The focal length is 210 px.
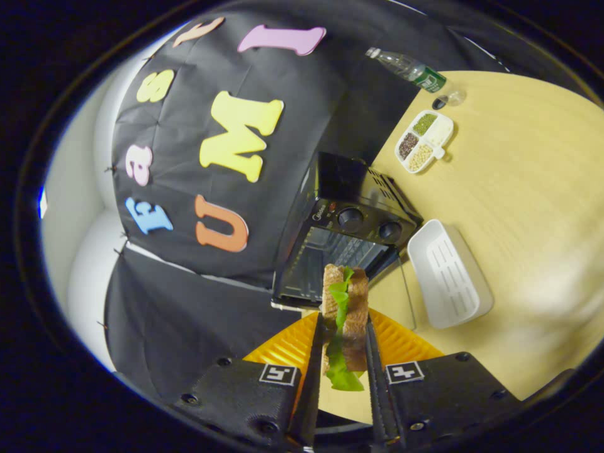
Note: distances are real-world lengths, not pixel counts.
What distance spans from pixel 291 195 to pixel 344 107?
422mm

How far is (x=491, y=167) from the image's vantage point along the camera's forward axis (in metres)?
0.175

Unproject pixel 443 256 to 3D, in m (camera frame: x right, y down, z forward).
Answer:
(0.193, 0.047, 0.226)

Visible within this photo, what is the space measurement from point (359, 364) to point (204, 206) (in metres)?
0.910

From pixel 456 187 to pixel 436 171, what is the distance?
0.072 meters

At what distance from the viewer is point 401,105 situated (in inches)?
19.70

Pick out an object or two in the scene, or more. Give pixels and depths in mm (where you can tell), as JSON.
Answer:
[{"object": "tray", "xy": [448, 274], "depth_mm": 209}, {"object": "bench", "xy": [539, 189]}, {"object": "oven", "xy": [344, 233], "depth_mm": 307}]

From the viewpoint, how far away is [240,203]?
836mm

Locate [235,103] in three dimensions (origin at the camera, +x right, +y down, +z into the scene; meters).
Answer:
(-0.261, -0.487, 0.567)

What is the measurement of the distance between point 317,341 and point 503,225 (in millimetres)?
242

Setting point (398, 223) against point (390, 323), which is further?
point (398, 223)

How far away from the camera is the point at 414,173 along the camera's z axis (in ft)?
1.198

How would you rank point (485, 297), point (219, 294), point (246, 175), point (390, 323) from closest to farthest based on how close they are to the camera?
point (390, 323), point (485, 297), point (246, 175), point (219, 294)

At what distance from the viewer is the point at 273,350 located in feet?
0.277

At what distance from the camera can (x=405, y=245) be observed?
1.094 ft

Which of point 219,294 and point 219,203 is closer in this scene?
point 219,203

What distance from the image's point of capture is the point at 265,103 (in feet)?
1.849

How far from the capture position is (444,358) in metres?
0.051
